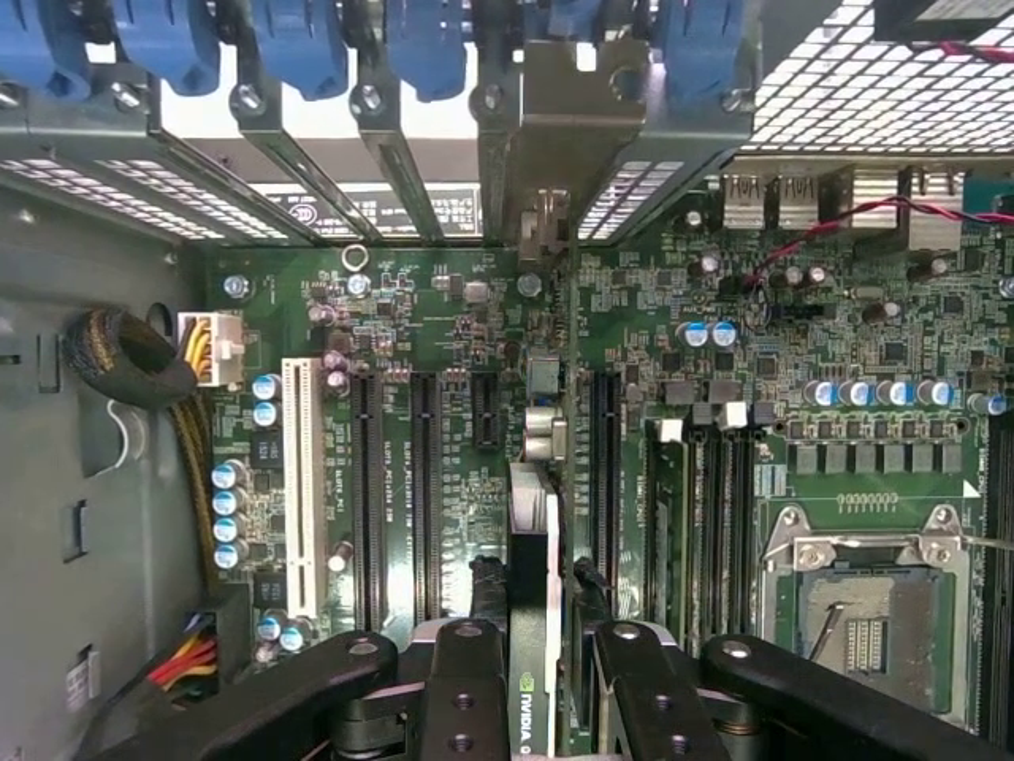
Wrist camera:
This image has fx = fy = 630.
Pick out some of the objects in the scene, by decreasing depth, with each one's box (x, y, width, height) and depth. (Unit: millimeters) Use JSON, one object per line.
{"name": "black memory slot", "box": [727, 431, 29, 203], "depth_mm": 219}
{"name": "green motherboard", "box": [208, 225, 806, 503], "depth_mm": 216}
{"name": "black memory slot", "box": [589, 373, 32, 217], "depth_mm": 215}
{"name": "black memory slot", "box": [410, 373, 32, 250], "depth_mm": 214}
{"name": "black expansion slot", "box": [350, 373, 38, 258], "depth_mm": 214}
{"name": "blue silver capacitor", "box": [677, 322, 31, 27], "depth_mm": 213}
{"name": "blue silver capacitor", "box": [710, 320, 28, 29], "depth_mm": 213}
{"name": "blue silver capacitor", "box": [211, 460, 38, 30], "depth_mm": 208}
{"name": "blue silver capacitor", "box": [252, 401, 28, 27], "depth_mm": 208}
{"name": "blue silver capacitor", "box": [250, 374, 32, 27], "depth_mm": 208}
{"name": "blue silver capacitor", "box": [212, 514, 34, 30], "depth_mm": 208}
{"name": "blue silver capacitor", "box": [212, 488, 35, 29], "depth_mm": 207}
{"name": "white expansion slot", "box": [282, 358, 46, 260], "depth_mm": 203}
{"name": "blue plastic latch", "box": [385, 0, 81, 103], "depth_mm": 94}
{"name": "blue plastic latch", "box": [656, 0, 89, 106], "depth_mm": 92}
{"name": "blue plastic latch", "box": [112, 0, 108, 97], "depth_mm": 91}
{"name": "blue plastic latch", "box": [252, 0, 97, 101], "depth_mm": 91}

